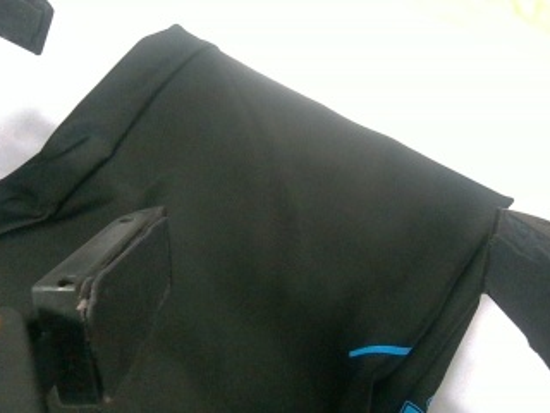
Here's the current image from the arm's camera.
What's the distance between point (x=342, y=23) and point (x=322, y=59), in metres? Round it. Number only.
0.04
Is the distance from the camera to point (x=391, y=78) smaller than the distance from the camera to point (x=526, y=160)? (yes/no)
no
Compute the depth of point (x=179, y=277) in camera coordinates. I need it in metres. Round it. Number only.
0.16
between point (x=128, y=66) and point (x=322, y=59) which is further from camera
point (x=322, y=59)
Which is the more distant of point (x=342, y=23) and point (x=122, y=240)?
point (x=342, y=23)
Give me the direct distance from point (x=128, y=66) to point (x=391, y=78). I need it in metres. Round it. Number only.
0.14
